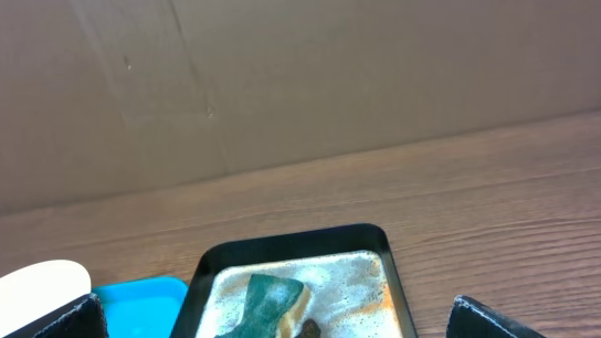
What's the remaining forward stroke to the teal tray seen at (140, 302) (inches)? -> 8.9 inches
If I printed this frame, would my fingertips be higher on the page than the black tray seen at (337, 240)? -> No
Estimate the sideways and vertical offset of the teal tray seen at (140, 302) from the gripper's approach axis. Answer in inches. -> Left by 5.8 inches, down by 8.2 inches
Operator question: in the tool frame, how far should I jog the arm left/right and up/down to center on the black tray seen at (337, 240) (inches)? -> Right by 2.5 inches, down by 5.3 inches
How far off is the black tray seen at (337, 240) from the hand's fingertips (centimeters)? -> 28.1 centimeters
